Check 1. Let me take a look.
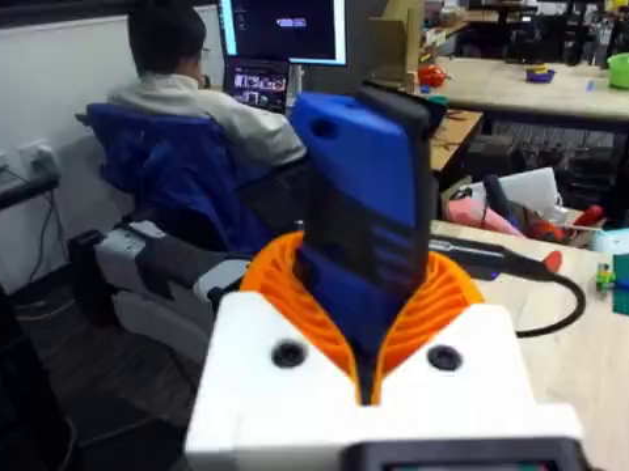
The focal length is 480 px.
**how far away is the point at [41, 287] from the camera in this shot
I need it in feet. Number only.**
7.5

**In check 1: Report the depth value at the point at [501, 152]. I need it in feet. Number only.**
8.5

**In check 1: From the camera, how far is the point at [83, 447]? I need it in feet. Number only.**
5.2

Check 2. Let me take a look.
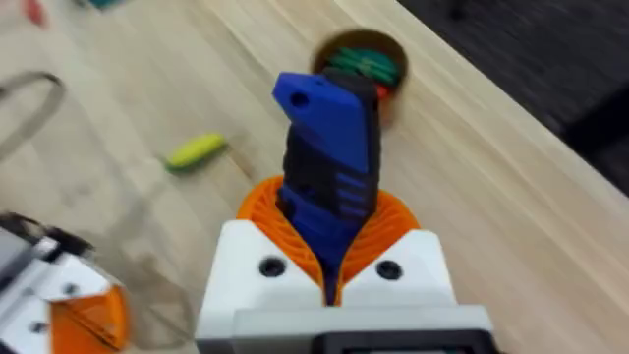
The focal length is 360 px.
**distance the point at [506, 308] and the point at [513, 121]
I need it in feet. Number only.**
0.9

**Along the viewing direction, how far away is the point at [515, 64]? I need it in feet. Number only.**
5.1

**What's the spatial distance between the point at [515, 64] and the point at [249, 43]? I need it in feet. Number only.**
4.5

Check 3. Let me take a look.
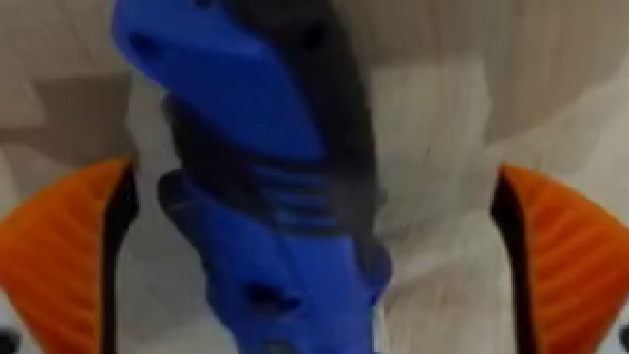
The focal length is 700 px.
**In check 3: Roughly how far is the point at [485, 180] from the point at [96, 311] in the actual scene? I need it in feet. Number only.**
0.4

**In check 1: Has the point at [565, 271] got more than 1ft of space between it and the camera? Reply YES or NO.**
YES

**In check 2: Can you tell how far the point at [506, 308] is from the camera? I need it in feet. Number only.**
1.6

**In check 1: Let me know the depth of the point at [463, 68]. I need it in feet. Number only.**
8.4

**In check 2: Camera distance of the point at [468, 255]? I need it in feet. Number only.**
1.7

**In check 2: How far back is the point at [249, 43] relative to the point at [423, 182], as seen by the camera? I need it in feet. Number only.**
0.3

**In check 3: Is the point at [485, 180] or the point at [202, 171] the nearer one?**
point at [202, 171]

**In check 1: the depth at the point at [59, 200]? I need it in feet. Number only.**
7.4

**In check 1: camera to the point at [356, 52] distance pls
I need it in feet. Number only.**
7.1

